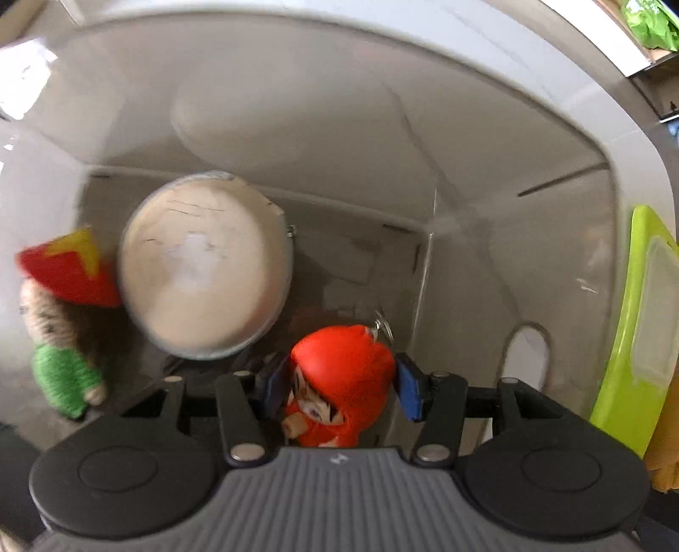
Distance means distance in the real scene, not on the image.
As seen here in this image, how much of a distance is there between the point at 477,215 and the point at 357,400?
0.197m

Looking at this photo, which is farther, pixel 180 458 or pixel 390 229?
pixel 390 229

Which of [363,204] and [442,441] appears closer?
[442,441]

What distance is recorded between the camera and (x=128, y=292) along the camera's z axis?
0.157 m

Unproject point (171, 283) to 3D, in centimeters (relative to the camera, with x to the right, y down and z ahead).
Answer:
(-9.6, -0.3, 16.2)

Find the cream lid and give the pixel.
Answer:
[204,267]

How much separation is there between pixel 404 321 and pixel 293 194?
12.7 cm

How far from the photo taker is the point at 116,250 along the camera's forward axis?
196mm

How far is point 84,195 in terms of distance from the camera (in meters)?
0.191

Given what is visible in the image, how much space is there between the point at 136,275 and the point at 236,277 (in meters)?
0.063

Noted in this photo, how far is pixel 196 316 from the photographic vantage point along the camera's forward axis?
0.542 feet

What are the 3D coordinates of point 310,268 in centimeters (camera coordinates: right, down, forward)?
(-2.2, -1.4, 22.7)

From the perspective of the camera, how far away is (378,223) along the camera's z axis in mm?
233

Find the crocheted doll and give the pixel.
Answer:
[64, 319]

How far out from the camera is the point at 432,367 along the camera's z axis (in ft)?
0.797

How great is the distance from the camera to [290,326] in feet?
0.738

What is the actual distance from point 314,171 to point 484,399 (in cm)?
19.4

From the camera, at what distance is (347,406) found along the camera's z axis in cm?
11.8

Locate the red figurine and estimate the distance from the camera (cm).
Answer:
(344, 378), 11.8 cm

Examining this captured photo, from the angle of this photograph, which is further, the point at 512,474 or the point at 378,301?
the point at 378,301
